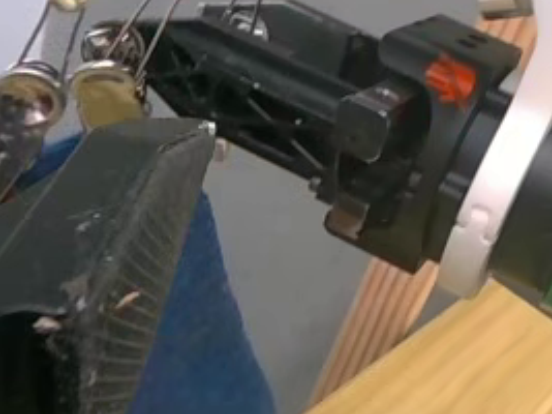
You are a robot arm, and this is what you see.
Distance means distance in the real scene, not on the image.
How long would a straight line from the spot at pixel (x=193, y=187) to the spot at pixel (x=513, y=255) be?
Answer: It's about 4.8 in.
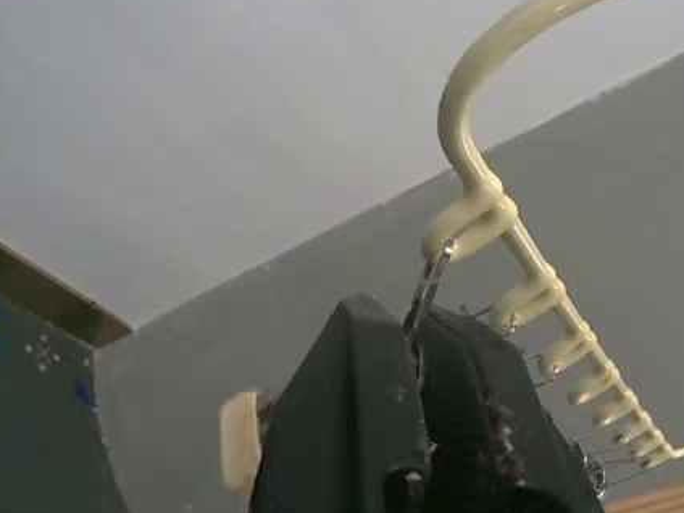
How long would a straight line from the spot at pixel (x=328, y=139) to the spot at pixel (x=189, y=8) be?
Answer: It's about 9.2 in.
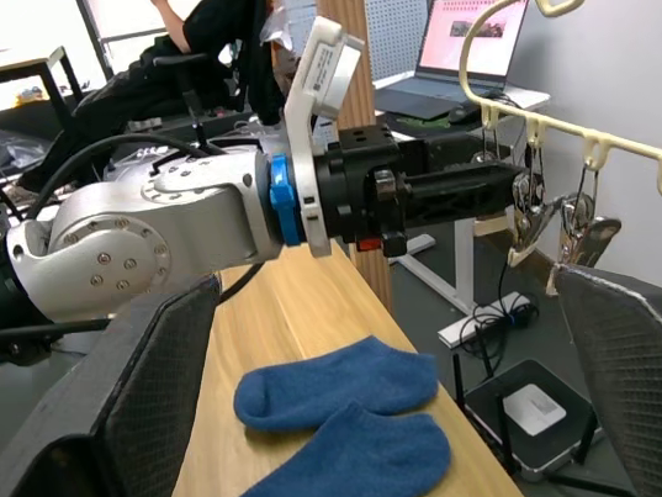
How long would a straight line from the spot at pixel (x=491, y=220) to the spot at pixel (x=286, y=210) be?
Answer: It's about 4.3 in.
